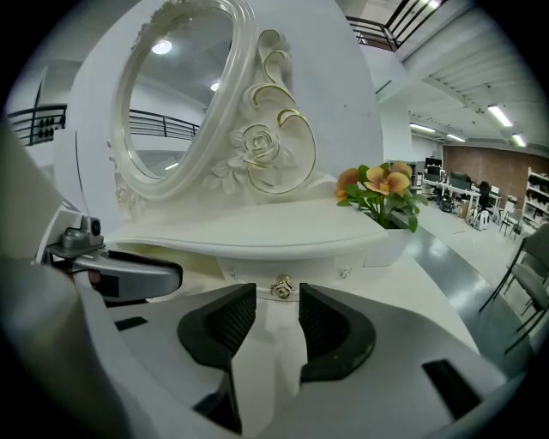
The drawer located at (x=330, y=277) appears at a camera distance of 12.1 cm.
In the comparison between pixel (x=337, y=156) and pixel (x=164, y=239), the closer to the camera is pixel (x=164, y=239).
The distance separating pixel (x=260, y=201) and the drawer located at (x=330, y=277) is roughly 15.8 cm.
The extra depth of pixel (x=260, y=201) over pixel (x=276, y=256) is 12.8 cm.
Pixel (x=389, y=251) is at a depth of 13.7 cm.
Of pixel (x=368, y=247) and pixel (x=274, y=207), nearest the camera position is pixel (x=368, y=247).
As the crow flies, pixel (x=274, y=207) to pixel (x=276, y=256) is 11.3 cm.
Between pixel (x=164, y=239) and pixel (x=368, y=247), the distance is 23.2 cm.
